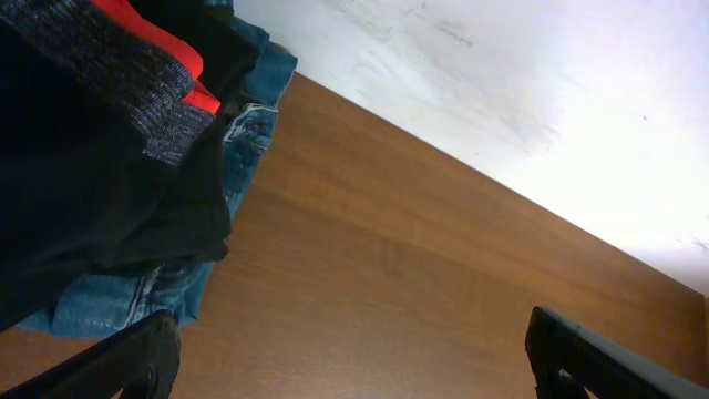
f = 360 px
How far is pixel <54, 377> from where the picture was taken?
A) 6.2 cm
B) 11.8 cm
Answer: A
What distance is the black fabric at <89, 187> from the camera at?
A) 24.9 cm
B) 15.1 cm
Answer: B
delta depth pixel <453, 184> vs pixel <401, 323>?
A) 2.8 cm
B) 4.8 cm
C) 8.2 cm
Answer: C
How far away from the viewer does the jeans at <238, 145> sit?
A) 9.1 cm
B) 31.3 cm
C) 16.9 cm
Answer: B
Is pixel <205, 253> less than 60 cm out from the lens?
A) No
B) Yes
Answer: B
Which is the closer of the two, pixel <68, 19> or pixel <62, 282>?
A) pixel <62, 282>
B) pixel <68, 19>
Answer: B
